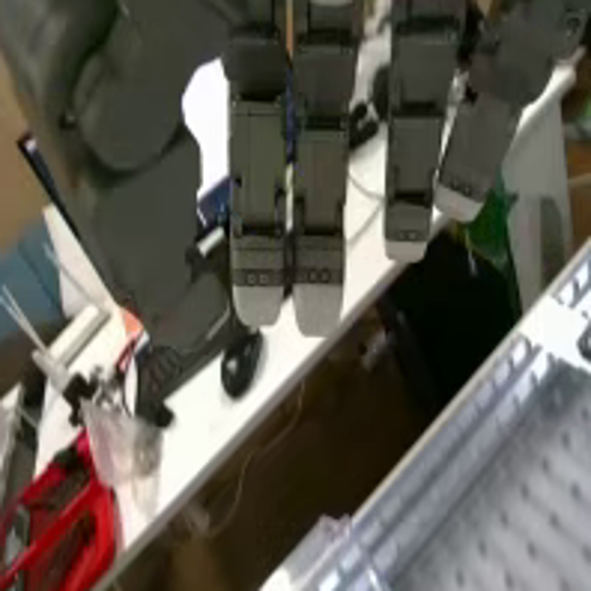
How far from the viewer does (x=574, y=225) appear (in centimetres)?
170.0

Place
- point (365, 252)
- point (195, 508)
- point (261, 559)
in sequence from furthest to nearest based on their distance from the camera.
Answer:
point (195, 508) → point (261, 559) → point (365, 252)

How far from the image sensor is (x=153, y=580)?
1.548 metres

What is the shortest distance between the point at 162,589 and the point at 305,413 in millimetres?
716

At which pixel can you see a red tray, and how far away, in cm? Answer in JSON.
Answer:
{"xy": [55, 523], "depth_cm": 71.5}

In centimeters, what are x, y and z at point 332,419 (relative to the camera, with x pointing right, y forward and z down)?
(15.0, 164.5, 37.3)

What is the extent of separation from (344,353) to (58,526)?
1.307m

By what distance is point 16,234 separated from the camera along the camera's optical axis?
7.373 ft

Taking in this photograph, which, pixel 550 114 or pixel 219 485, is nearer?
pixel 550 114

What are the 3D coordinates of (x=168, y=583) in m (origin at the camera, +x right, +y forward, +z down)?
(-0.461, 1.513, 0.790)

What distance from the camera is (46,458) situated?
951 millimetres

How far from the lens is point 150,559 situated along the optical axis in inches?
63.68

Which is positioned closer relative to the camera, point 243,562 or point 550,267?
point 550,267

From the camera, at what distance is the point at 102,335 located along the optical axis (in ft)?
3.968

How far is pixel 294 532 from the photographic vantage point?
4.648 feet

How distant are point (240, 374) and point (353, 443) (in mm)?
888

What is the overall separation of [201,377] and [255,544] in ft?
2.663

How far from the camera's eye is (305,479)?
1.530 meters
